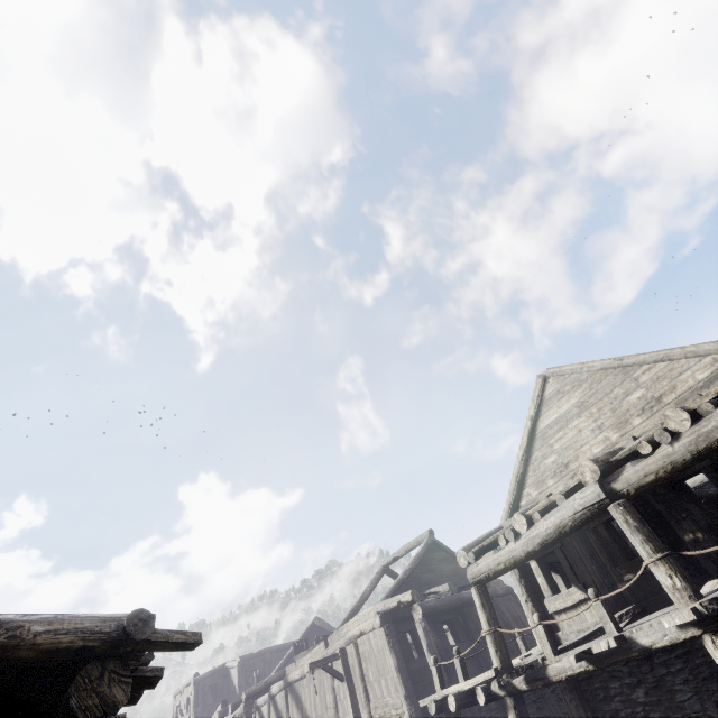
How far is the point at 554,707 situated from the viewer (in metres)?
13.1

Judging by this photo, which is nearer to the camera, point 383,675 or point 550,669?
point 550,669

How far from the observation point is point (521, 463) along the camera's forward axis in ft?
38.0

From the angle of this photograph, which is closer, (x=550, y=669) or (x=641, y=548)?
(x=641, y=548)

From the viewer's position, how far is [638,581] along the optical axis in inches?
326

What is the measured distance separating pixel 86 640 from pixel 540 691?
16619 millimetres

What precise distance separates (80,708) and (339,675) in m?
11.8

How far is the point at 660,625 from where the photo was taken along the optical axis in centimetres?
607

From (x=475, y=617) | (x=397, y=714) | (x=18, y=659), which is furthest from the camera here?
(x=475, y=617)

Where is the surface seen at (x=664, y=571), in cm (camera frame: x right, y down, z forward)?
(528, 367, 620)

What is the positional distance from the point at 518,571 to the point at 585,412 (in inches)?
199

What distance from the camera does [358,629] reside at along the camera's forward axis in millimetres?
15719

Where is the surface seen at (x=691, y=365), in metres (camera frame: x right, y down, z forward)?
(7.81, 0.14, 8.43)

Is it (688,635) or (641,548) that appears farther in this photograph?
(641,548)

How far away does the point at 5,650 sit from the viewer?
3.56m

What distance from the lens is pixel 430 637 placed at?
1284 centimetres

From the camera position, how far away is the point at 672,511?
7.76m

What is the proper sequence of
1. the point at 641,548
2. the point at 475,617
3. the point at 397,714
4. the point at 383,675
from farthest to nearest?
1. the point at 475,617
2. the point at 383,675
3. the point at 397,714
4. the point at 641,548

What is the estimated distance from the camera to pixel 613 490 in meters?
7.29

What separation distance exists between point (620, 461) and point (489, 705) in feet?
42.1

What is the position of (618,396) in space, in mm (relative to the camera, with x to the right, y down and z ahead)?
(6957, 1007, 9617)

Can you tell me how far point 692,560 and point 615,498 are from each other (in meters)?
2.35

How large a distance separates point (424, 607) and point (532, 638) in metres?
8.82
